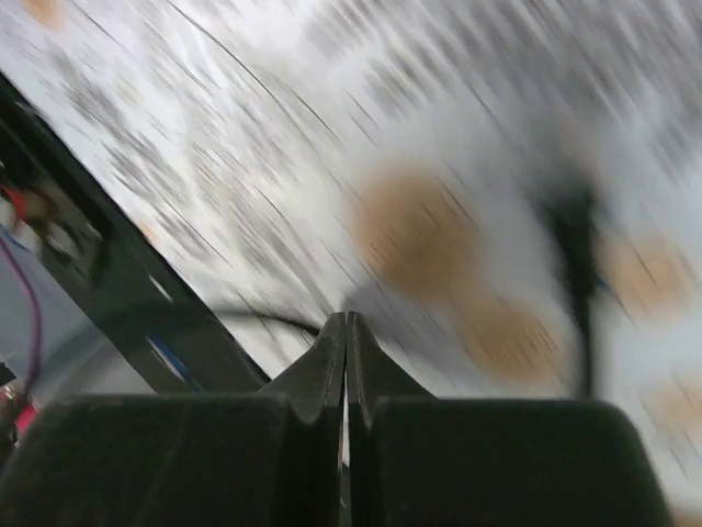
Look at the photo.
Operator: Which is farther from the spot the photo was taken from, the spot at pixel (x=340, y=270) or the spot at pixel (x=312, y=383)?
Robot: spot at pixel (x=340, y=270)
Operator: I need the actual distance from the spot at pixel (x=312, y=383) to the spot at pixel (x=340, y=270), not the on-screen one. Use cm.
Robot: 6.3
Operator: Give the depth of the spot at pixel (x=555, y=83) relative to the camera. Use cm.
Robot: 8.7
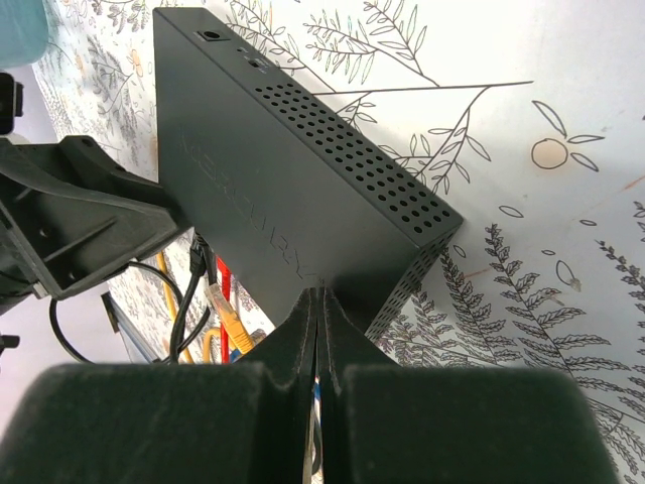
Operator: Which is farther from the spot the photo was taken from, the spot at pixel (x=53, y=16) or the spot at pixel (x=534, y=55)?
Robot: spot at pixel (x=53, y=16)
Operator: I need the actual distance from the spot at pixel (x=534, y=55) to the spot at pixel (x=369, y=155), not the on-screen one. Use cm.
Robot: 5.4
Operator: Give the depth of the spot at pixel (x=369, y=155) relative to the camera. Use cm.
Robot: 13.2
